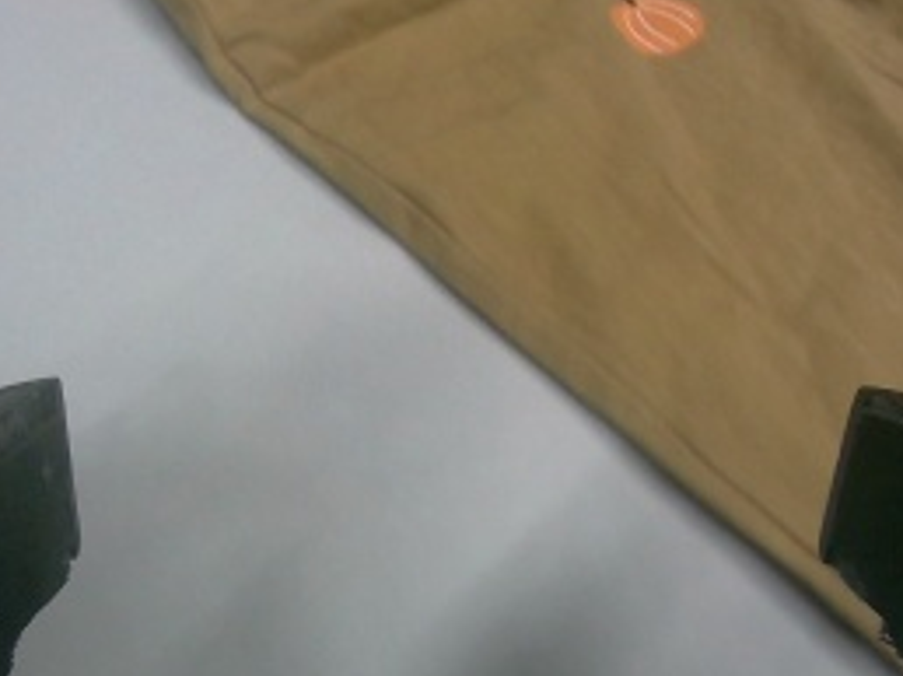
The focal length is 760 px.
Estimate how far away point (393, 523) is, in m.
0.130
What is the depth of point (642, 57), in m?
0.189
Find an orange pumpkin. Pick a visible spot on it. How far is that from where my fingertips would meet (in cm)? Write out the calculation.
Where the fingertips would meet: at (447, 425), depth: about 11.2 cm
Orange pumpkin: at (656, 22), depth: about 19.4 cm
Ahead = object depth - fingertip depth = 19.4 - 11.2 = 8.2 cm
Right of the fingertips: about 6.2 cm
Down from the fingertips: about -9.9 cm
Total distance = sqrt(ahead^2 + right^2 + down^2) = sqrt(8.2^2 + 6.2^2 + (-9.9)^2) = 14.3 cm
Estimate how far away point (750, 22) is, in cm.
19.7
